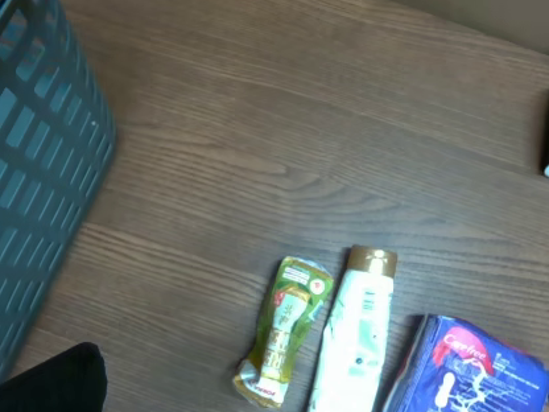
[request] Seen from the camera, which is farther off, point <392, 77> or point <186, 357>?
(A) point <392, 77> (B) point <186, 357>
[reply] A
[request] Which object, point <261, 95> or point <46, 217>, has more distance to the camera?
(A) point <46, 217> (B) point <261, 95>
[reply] B
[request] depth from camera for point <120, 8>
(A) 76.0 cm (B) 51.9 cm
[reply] B
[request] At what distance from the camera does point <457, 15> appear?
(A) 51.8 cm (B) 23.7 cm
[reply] A
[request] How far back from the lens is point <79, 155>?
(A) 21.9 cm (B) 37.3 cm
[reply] B
